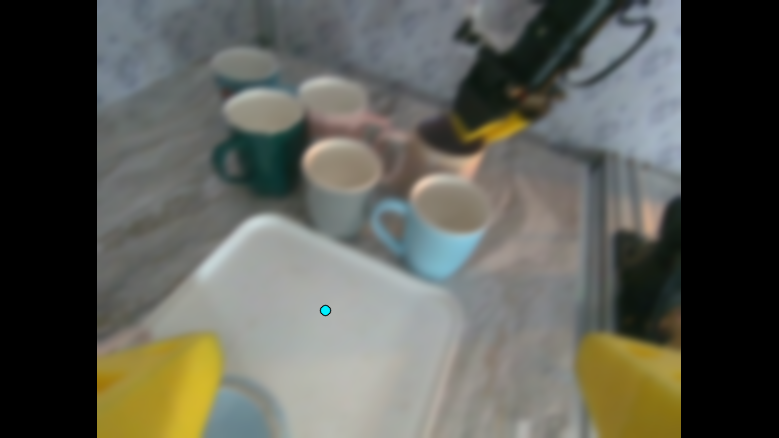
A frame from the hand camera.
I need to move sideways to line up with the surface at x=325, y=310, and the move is 0.074 m to the left.
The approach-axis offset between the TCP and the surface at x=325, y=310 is 0.223 m.
